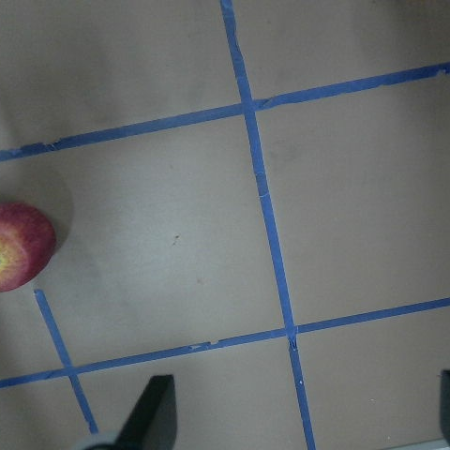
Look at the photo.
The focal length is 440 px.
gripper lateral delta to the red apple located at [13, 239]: left 229 millimeters
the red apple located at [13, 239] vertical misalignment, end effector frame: up 23 millimeters
